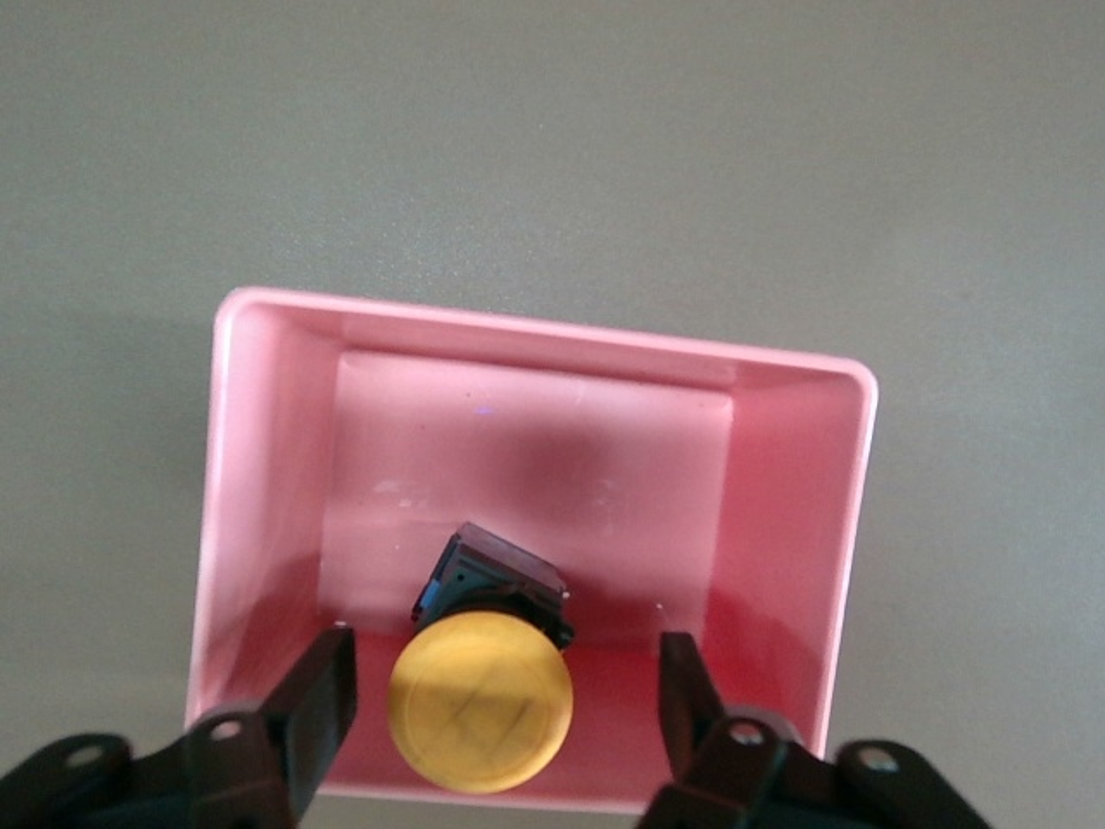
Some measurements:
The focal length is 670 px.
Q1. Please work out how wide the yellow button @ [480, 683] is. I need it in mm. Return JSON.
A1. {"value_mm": 37}

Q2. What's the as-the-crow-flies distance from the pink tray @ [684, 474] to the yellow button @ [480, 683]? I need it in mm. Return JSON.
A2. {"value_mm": 108}

